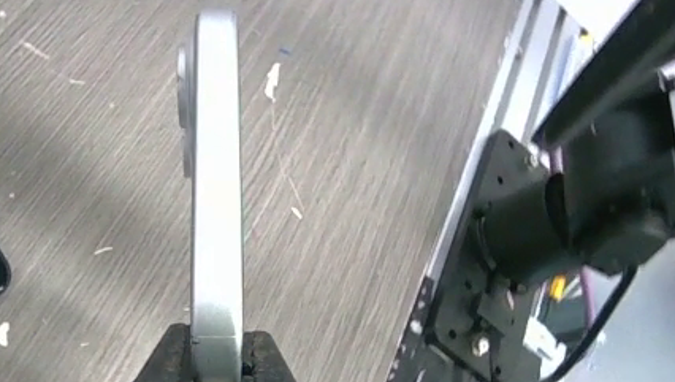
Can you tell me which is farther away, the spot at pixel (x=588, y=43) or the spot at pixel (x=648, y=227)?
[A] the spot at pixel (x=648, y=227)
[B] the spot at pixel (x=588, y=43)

B

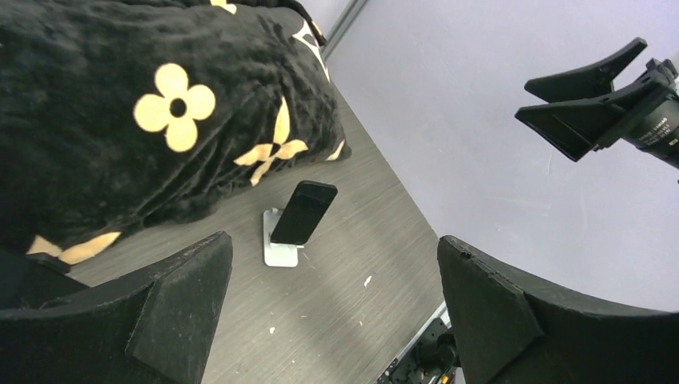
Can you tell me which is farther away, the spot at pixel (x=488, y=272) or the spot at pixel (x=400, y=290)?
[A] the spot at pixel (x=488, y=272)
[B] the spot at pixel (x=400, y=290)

B

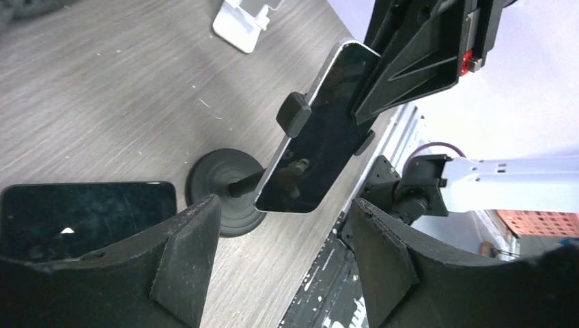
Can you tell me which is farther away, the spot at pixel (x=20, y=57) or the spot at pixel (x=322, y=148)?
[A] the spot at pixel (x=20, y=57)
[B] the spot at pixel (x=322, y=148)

A

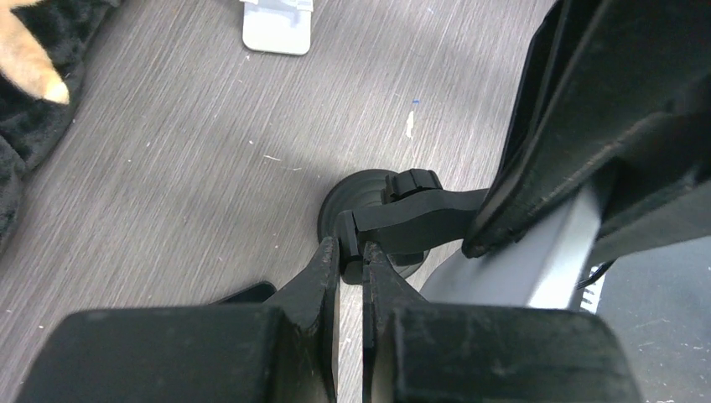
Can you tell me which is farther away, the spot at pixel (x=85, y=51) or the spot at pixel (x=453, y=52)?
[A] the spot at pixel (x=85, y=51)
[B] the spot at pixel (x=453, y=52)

B

